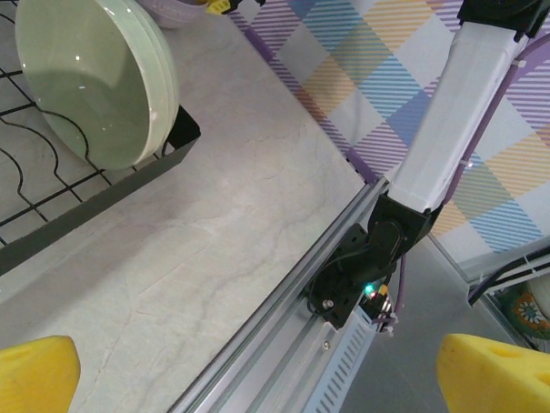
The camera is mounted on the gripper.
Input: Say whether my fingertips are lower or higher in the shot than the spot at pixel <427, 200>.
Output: Lower.
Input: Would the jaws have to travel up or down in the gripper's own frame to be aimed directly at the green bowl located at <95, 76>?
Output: Up.
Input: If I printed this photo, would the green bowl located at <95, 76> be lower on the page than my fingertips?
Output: No.
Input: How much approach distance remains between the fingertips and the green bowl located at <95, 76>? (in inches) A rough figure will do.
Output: Approximately 13 inches.
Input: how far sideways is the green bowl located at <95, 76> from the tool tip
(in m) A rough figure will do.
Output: 0.16 meters left.
